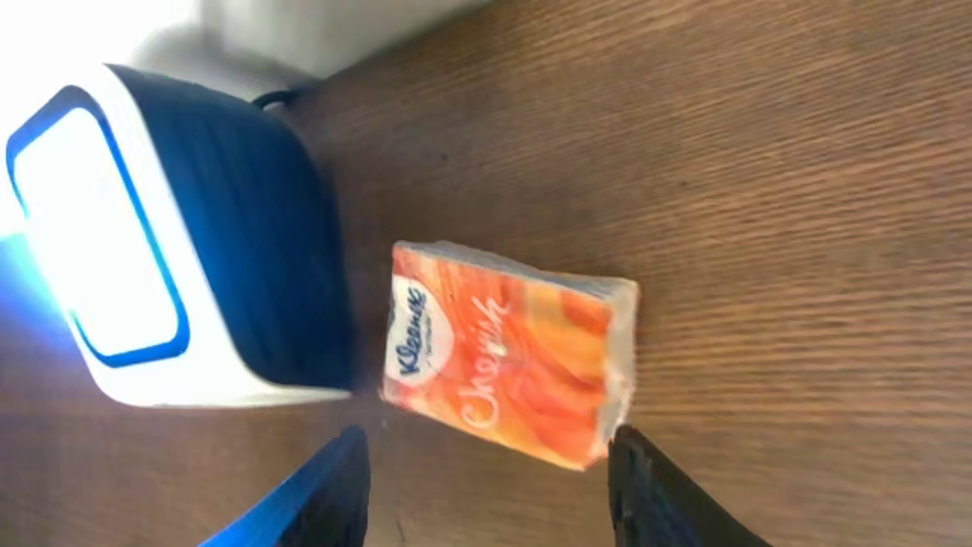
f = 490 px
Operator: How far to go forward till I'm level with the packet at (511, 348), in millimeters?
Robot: About 36 mm
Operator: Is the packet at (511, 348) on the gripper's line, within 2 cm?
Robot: Yes
